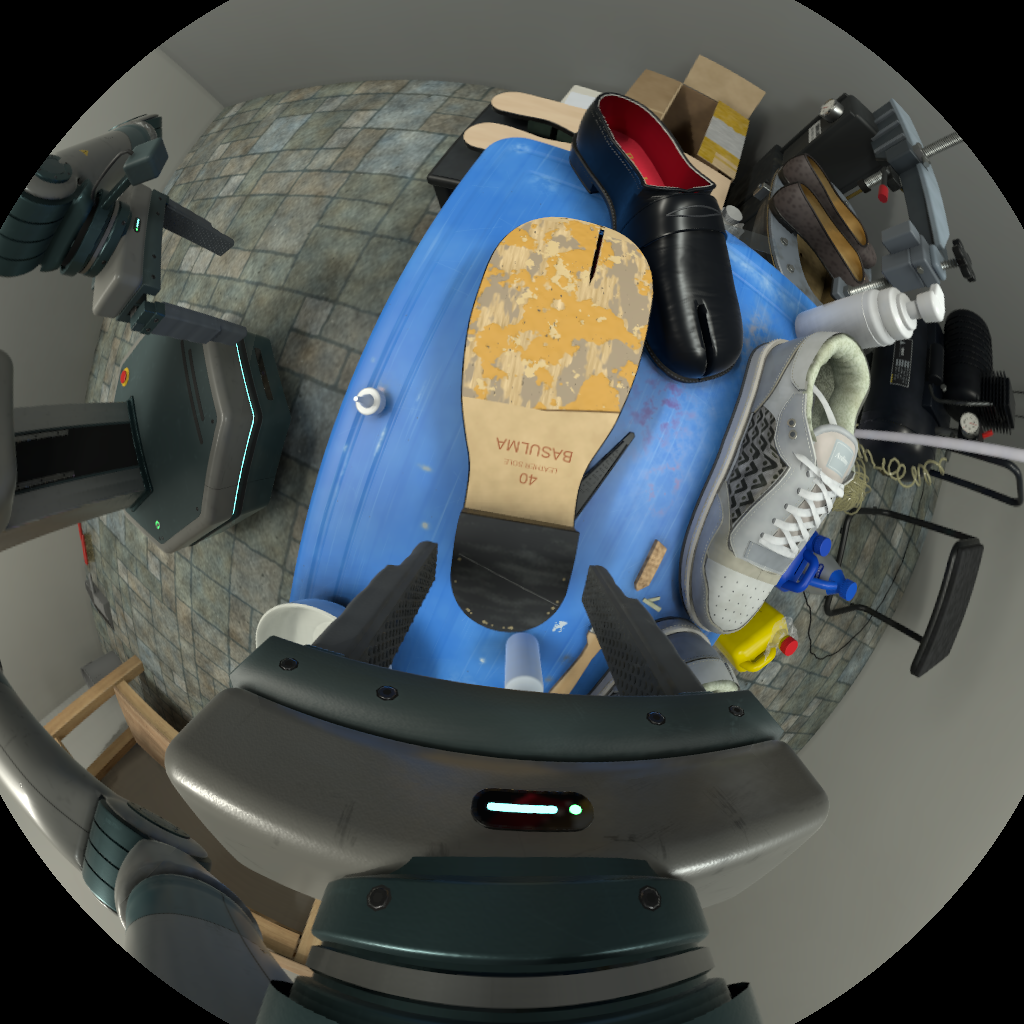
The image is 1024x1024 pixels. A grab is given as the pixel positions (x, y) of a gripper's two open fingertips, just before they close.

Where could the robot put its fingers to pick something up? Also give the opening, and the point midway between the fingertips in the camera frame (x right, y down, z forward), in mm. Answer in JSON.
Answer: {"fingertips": [[365, 427], [377, 376]], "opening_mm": 43, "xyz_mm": [-116, -90, 264]}

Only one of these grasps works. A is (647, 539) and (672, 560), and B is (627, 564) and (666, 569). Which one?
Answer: B

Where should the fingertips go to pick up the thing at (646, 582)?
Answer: [[632, 559], [663, 571]]

